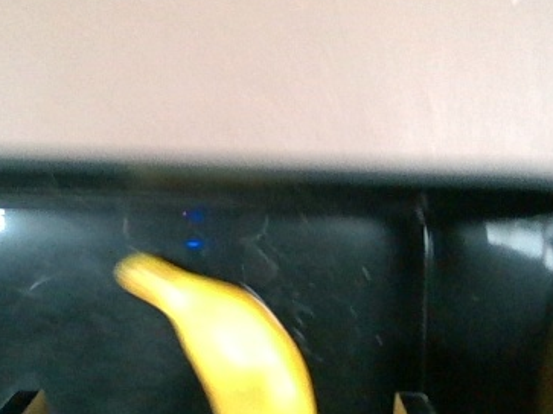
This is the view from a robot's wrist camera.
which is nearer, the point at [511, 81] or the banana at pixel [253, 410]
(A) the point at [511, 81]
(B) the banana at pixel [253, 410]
(B)
